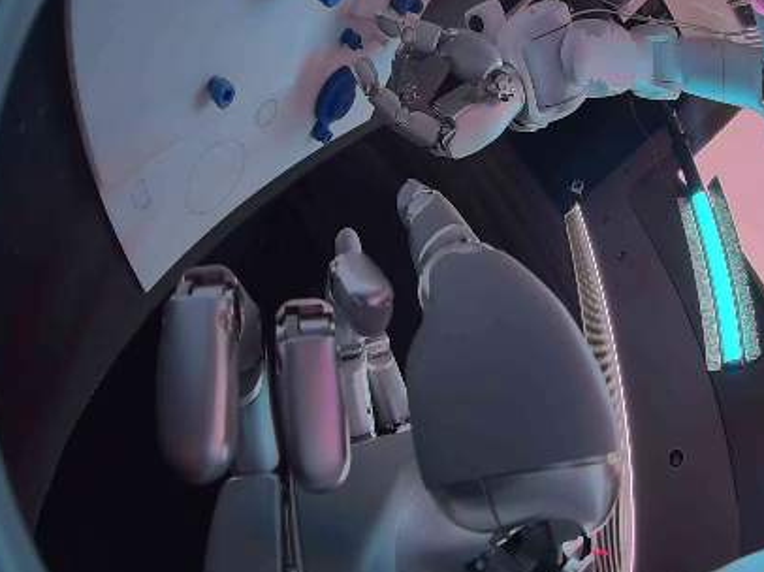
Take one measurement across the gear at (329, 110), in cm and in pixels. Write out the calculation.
Physical span ~ 7.5 cm
Endpoints: (316, 137), (350, 70)
Apparent span = sqrt((350 - 316)**2 + (137 - 70)**2) = 75 px
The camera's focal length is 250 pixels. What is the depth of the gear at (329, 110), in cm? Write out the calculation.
Depth = focal length * physical span / apparent span = 250 * 7.5 / 75 = 25.0 cm
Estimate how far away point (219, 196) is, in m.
0.186
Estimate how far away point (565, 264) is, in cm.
243.4
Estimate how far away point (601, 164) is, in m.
2.972
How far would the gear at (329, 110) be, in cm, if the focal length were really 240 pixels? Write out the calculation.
Depth = focal length * physical span / apparent span = 240 * 7.5 / 75 = 24.0 cm
